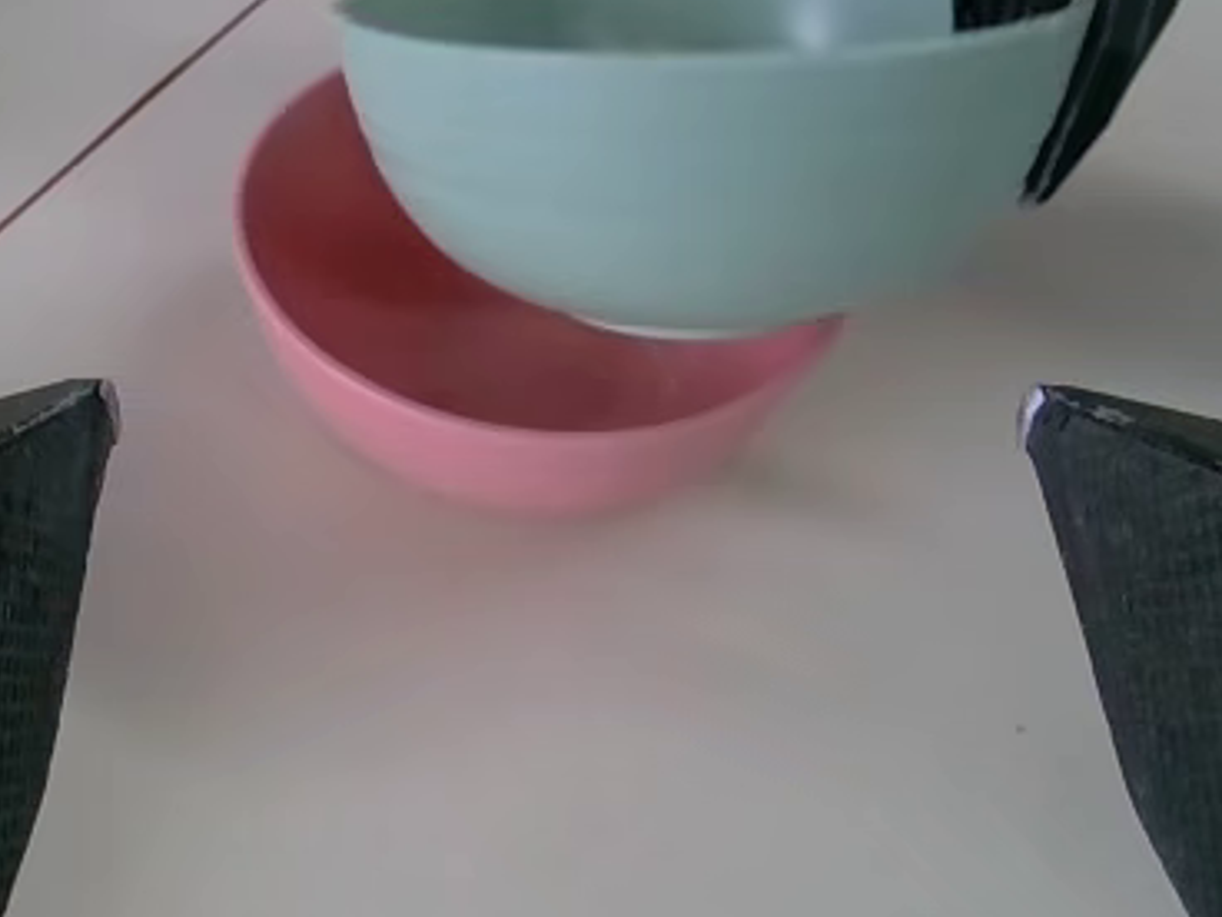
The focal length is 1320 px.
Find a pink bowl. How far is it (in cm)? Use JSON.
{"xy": [582, 440], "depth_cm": 20.8}
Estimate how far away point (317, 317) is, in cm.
26.9
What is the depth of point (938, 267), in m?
0.200
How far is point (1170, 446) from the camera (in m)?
0.082
